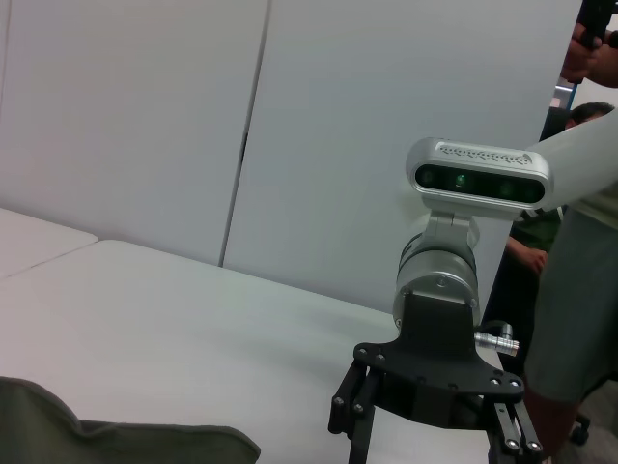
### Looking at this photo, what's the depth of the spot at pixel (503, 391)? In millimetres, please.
329 millimetres

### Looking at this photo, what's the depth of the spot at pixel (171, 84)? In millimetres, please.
838 millimetres

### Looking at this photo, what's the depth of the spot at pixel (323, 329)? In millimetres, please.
733 millimetres

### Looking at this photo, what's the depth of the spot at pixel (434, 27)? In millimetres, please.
769 millimetres

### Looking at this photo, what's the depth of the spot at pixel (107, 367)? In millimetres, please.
535 millimetres

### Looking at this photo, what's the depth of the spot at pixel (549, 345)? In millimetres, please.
1094 millimetres

